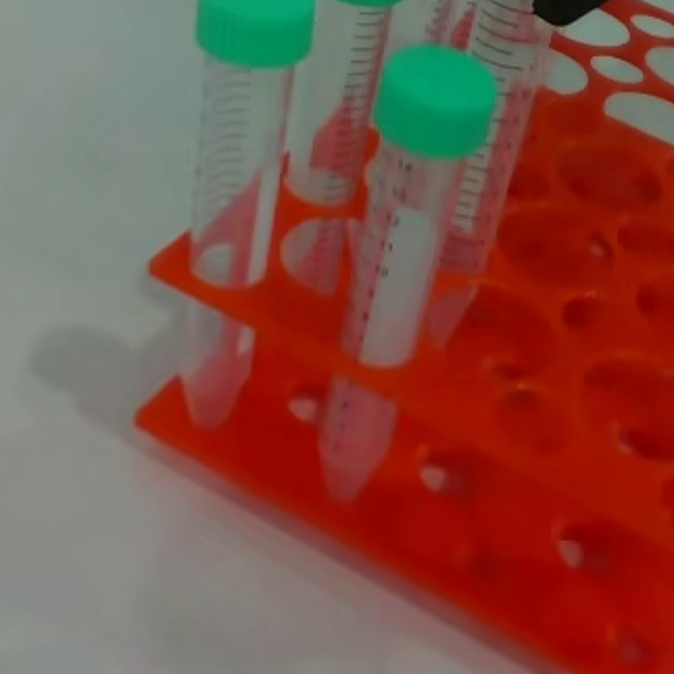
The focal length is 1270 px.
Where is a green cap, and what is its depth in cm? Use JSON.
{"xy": [255, 11], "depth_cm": 22.2}
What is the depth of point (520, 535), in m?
0.28
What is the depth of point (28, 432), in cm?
28.2
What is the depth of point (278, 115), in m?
0.24
